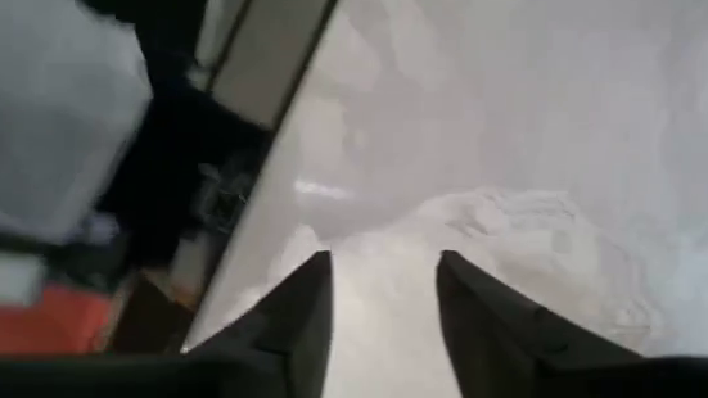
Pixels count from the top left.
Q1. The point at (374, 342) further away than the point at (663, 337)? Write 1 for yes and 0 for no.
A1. 1

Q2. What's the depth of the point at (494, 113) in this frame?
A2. The camera is 0.37 metres from the point at (494, 113).

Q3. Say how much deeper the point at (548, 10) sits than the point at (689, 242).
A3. Just about 0.10 metres.

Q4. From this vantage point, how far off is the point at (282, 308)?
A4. Roughly 0.07 metres.

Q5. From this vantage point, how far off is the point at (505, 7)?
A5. The point at (505, 7) sits about 0.40 metres away.

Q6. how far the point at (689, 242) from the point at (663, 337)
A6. The distance is about 0.06 metres.

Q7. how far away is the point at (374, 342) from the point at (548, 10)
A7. It's about 0.33 metres.

